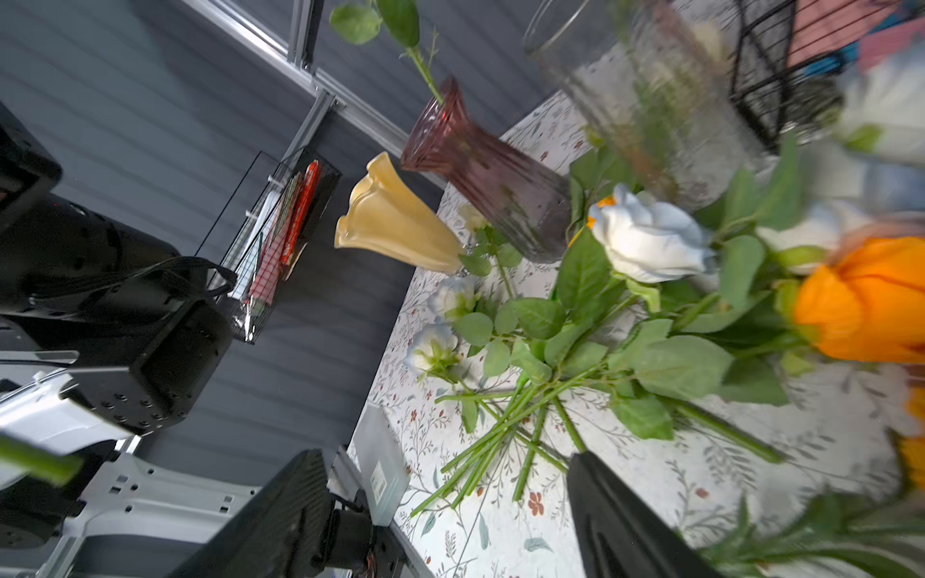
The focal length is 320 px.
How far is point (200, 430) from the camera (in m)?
0.630
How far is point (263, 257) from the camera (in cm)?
57.3
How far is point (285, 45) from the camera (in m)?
0.754
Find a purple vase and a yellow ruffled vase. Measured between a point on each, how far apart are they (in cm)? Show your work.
Purple vase: at (515, 191), depth ≈ 35.6 cm
Yellow ruffled vase: at (390, 223), depth ≈ 45.7 cm
Difference in the image plane ≈ 15.6 cm
Depth difference = 45.7 - 35.6 = 10.1 cm
Distance = √(difference in the image plane² + depth difference²) = √(15.6² + 10.1²) = 18.6 cm
